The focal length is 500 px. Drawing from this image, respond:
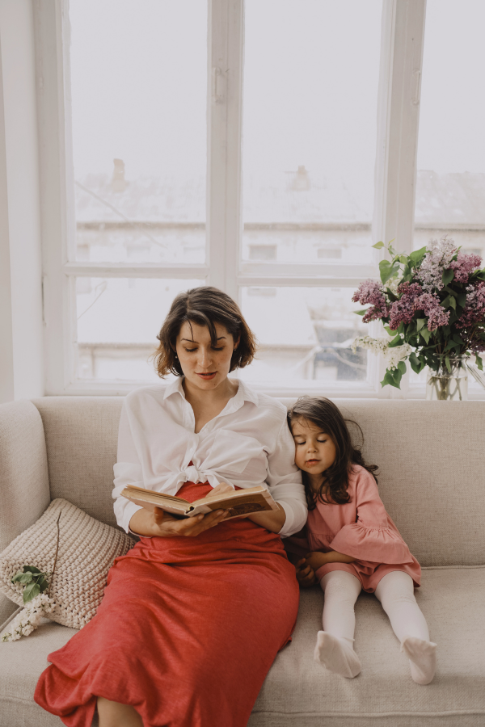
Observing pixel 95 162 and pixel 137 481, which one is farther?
pixel 95 162

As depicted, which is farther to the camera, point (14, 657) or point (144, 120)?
point (144, 120)

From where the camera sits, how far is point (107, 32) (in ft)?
7.04

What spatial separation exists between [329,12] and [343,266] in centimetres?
108

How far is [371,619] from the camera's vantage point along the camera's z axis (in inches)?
51.8

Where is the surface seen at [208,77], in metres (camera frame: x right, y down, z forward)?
(-0.14, -1.20, 2.10)

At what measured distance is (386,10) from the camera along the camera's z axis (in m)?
2.11

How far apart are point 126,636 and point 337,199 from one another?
188 cm

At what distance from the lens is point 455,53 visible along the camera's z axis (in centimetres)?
217

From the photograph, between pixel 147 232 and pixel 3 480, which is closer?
pixel 3 480

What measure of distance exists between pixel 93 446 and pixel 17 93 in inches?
54.9

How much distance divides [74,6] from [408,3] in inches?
55.0

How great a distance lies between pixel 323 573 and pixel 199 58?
2075 millimetres

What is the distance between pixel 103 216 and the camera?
7.33 ft

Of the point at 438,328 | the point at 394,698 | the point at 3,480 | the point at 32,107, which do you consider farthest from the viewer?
the point at 32,107

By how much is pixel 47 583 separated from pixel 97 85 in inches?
77.9

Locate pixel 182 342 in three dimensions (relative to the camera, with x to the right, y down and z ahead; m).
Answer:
(-0.17, -0.06, 1.44)

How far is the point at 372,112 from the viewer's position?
2.19 m

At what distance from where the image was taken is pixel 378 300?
175 centimetres

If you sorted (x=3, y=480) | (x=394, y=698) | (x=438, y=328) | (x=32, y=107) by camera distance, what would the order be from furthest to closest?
1. (x=32, y=107)
2. (x=438, y=328)
3. (x=3, y=480)
4. (x=394, y=698)

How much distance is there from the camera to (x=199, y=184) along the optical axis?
2219mm

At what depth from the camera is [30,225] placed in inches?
81.4

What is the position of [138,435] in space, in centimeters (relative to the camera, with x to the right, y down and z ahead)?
(-30, 21, 145)
